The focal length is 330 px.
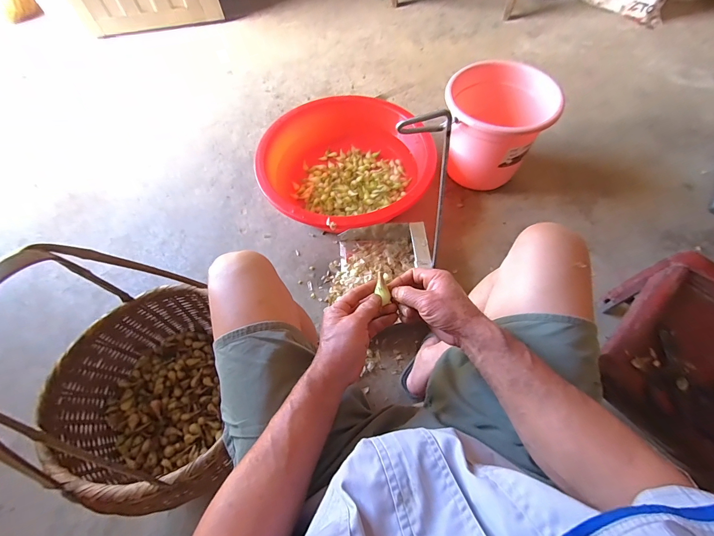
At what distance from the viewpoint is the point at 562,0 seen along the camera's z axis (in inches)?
70.20

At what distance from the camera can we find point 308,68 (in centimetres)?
148.4

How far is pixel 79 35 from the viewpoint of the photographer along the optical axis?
61.82 inches

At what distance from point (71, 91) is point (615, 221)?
2143 mm

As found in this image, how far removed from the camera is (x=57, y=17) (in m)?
1.619

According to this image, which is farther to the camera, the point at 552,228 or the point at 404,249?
the point at 404,249

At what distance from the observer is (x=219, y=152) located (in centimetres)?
123.6

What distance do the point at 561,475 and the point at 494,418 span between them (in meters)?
0.083

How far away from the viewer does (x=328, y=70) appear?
4.874 feet

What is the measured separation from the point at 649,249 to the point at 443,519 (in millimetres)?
1179

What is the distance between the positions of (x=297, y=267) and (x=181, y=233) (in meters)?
0.409

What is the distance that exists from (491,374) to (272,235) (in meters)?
0.836

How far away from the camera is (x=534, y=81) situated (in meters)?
0.978

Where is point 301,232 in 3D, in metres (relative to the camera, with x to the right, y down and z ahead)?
(-0.180, -0.114, 1.067)

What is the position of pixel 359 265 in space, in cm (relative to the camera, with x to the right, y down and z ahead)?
(0.7, -0.8, 98.1)

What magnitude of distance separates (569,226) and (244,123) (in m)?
1.253

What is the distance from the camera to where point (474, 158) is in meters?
1.045

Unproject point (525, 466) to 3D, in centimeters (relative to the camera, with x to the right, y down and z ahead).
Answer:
(18.3, 21.6, 35.9)

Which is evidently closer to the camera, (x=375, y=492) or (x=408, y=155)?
(x=375, y=492)

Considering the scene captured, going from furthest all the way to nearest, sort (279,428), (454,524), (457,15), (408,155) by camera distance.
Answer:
(457,15) → (408,155) → (279,428) → (454,524)

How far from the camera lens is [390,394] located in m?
0.844

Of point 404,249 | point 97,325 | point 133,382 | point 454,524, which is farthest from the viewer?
point 404,249

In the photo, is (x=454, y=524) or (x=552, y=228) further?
(x=552, y=228)
